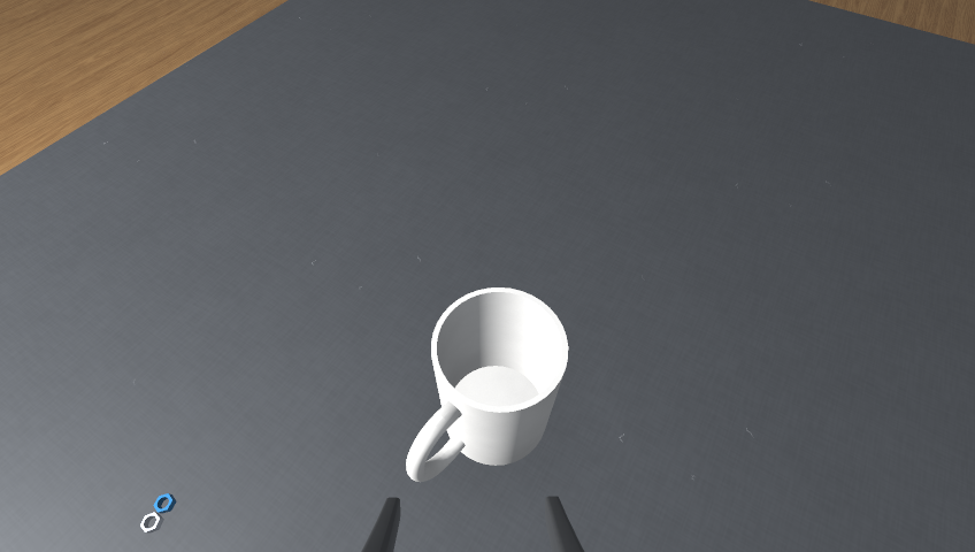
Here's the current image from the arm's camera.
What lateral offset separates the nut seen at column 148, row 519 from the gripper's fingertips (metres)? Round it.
It comes to 0.20 metres to the left.

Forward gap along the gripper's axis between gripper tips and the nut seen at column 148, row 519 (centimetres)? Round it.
Roughly 15 centimetres ahead of the tips.

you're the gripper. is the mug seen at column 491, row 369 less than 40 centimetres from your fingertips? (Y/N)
Y

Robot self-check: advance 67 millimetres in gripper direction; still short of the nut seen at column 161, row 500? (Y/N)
Y

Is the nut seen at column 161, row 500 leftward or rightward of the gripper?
Left for the nut seen at column 161, row 500.

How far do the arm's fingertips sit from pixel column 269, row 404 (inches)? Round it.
10 inches away.

